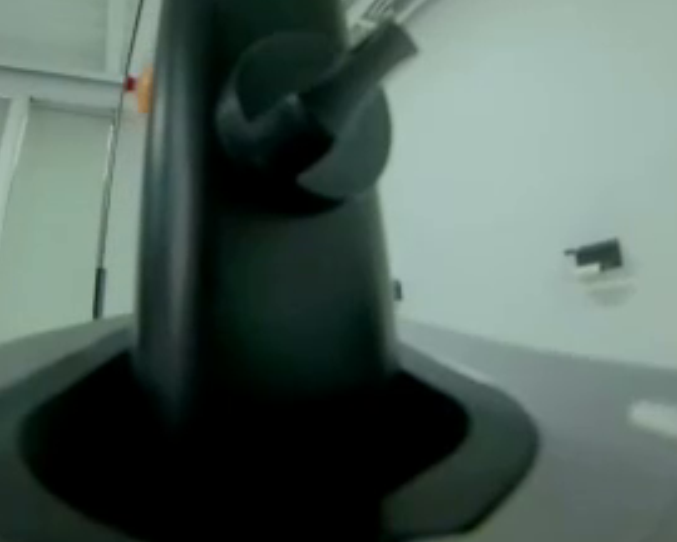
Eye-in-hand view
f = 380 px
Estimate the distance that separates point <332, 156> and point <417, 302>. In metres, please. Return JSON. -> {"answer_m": 1.90}
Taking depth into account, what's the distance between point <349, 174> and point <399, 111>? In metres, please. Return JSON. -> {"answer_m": 2.06}
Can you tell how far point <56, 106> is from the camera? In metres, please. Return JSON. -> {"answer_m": 2.04}
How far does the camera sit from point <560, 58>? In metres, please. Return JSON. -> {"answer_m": 1.21}
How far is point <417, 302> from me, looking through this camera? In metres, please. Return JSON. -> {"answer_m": 1.92}
